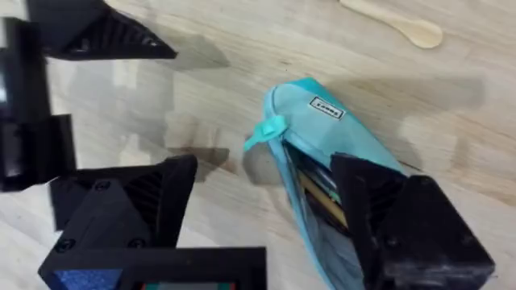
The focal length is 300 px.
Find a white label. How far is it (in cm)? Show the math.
Location: (328, 109)
Edge pixels: (312, 100), (342, 116)
Span in the image = √((342 - 312)² + (116 - 100)²) = 34 px
Physical span ≈ 3.2 cm
Distance = focal length × physical span / span in the image = 300 × 3.2 / 34 = 28.2 cm
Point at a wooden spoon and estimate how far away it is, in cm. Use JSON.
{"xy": [420, 31], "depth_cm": 29.9}
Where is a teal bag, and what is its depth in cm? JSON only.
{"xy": [310, 123], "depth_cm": 25.8}
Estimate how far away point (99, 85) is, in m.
0.404
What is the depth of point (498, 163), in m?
0.291
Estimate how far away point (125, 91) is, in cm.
39.4
